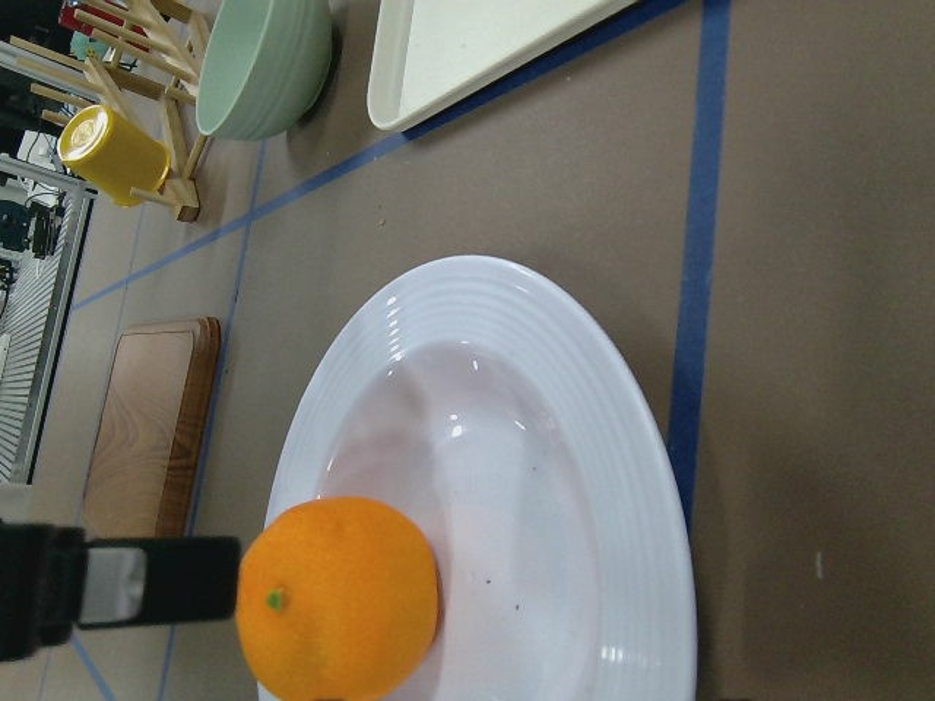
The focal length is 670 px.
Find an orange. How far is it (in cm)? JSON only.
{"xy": [339, 580], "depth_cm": 22.1}
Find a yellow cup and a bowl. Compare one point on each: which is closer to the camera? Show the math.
Yellow cup: at (102, 146), depth ≈ 60.0 cm
Bowl: at (268, 57), depth ≈ 40.2 cm
Depths: 40.2 < 60.0
Closer: bowl
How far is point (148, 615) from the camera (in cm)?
16.5
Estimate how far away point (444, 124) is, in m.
0.328
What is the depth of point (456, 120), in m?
0.321
